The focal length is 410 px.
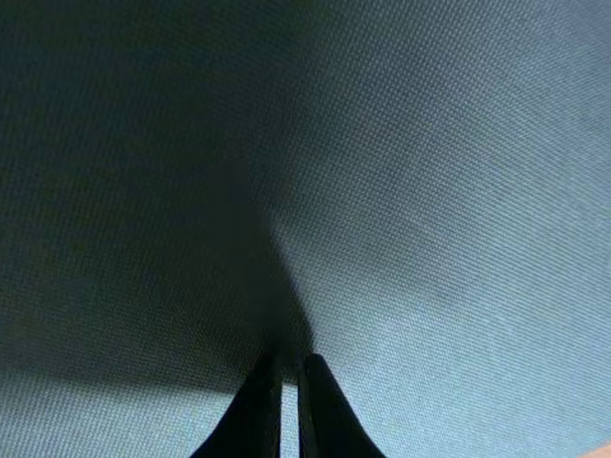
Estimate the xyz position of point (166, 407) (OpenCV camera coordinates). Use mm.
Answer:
(-30, 38, 87)

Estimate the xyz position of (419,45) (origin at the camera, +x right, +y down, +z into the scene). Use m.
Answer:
(0.021, -0.034, 0.078)

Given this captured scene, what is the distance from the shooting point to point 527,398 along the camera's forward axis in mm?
113

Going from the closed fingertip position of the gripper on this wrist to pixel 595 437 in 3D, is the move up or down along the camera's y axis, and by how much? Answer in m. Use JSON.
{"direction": "down", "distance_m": 0.030}

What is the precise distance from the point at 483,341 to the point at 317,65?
77mm

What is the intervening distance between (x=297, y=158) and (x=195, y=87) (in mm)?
22

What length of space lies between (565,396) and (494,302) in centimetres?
4.2

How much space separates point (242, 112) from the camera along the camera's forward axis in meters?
0.074

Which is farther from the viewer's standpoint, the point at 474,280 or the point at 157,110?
the point at 474,280

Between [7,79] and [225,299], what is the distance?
0.053 metres

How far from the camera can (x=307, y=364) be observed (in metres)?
0.085

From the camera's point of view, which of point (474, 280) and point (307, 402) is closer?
point (307, 402)

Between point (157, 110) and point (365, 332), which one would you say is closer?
point (157, 110)

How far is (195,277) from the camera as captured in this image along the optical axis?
0.081 meters

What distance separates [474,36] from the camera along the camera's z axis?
3.11 inches

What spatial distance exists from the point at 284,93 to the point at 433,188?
0.123 feet

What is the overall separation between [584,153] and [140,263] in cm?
9.8

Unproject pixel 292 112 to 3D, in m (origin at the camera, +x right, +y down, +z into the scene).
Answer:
(-0.003, -0.021, 0.076)

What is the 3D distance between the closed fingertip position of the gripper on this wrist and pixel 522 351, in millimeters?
61

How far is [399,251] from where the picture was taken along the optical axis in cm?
9.1

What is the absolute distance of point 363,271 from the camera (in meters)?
0.089

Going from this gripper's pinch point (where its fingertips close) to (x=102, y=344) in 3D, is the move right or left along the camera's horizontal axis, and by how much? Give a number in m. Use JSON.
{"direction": "left", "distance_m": 0.036}

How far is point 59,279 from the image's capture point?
0.247 feet

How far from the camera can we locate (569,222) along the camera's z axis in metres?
0.099

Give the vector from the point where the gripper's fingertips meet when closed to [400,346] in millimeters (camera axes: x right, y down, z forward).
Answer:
(26, -6, 2)
